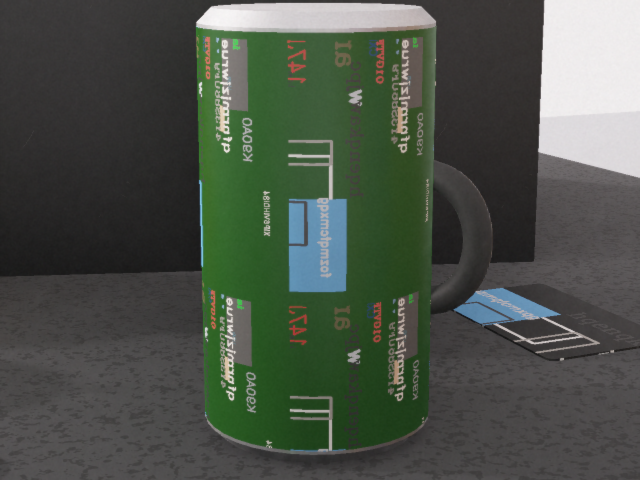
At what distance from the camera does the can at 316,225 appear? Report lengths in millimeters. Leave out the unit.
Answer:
314
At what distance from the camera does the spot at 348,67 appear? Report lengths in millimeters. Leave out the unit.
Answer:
306
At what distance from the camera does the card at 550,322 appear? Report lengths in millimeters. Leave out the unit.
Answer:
458
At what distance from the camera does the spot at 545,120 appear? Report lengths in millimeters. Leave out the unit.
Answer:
5908
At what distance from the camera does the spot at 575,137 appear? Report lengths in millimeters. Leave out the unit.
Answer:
5355
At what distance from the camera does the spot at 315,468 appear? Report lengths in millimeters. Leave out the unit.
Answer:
330
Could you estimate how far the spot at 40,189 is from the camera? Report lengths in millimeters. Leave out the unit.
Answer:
521
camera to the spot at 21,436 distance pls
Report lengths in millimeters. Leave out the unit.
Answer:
352
